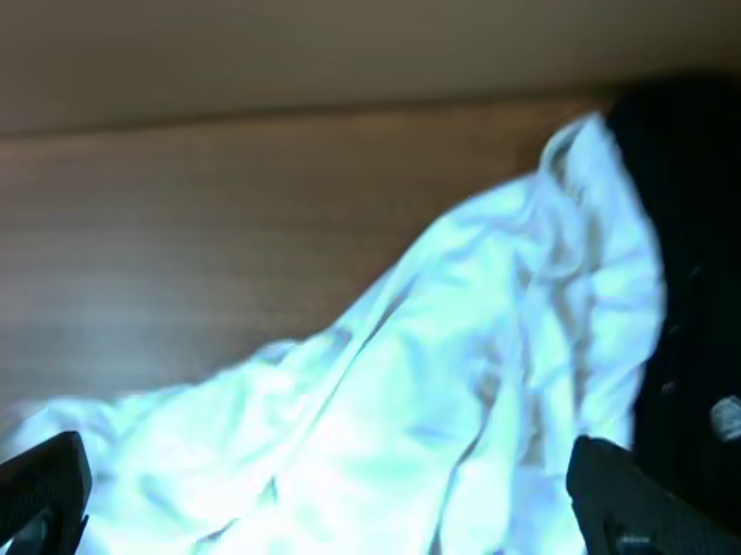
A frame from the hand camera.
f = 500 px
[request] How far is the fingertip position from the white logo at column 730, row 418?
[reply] ~291 millimeters
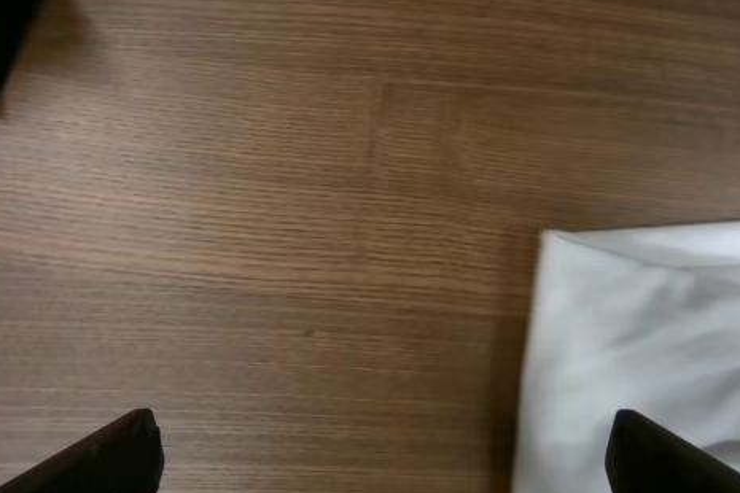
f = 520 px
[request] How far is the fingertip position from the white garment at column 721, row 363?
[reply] ~233 millimeters
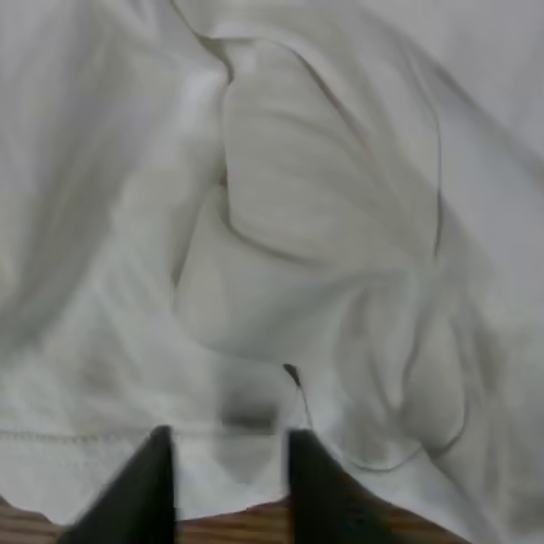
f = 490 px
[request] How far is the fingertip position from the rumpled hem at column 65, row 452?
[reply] ~66 millimeters
